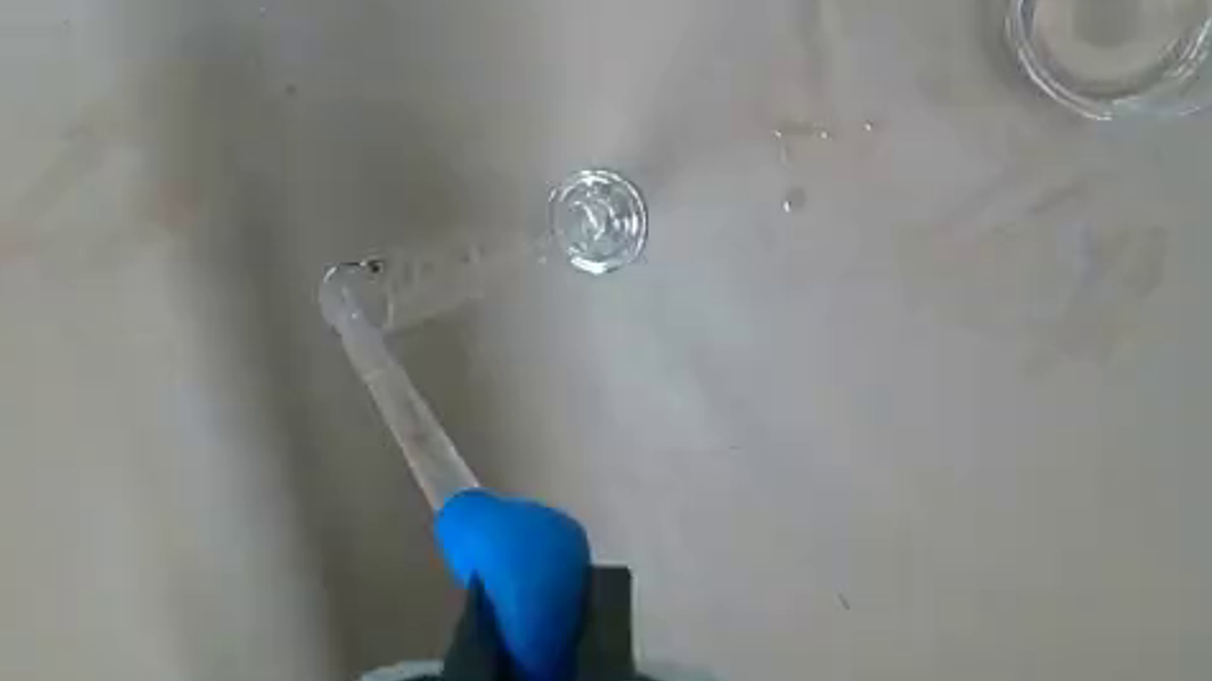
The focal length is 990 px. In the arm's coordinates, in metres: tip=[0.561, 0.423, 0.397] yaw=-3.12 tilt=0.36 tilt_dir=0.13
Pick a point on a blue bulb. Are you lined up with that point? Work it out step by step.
Blue bulb: pixel (511, 564)
Spot straight below the gripper: (858, 260)
Gap right in the picture ≈ 0.001 m
Gap up in the picture ≈ 0.016 m (as if seen from straight overhead; perspective puts the point's pixel below the landing spot)
Picture right, in the arm's axes = (cos(yaw), sin(yaw)) = (cos(-3.12), sin(-3.12)) = (-1.000, -0.022)
Picture up, in the arm's axes = (-sin(yaw), cos(yaw)) = (0.022, -1.000)
Move = gap right · picture right + gap up · picture up = 0.001 · (-1.000, -0.022) + 0.016 · (0.022, -1.000) = (-0.001, -0.016) m
New position = tip + move = (0.561, 0.423) + (-0.001, -0.016) = (0.560, 0.407) m
Distance to move = √((-0.001)² + (-0.016)²) = 0.016 m
Lined up (within 0.02 m)? 0.016 < 0.02, so yes
